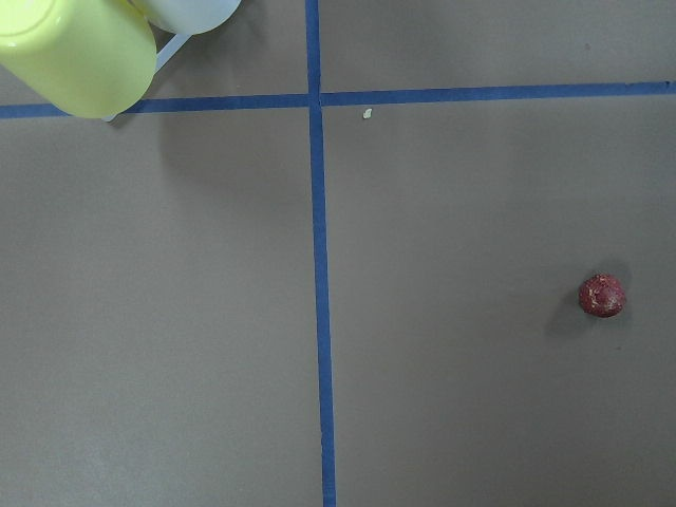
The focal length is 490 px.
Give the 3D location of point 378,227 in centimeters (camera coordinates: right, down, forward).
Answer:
(3.0, -2.2, 37.0)

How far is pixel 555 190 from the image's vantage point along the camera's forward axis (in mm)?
368

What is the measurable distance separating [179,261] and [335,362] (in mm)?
141

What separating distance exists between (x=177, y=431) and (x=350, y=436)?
131mm

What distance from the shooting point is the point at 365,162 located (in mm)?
368

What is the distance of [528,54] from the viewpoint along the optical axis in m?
0.365

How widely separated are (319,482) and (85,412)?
18.7 cm

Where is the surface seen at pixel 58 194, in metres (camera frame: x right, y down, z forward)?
(-0.211, -0.046, 0.370)

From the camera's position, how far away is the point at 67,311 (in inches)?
14.66

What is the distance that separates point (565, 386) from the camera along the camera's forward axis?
0.373m

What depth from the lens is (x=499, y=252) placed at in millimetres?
370

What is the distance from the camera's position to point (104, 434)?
14.77 inches

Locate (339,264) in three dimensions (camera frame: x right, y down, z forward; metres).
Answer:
(0.001, 0.006, 0.371)

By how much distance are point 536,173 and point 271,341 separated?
0.772ft

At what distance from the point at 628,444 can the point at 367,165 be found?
0.292m

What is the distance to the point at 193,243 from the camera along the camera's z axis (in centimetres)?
37.1

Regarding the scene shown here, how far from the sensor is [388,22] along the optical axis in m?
0.365

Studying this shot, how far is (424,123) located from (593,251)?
160 millimetres
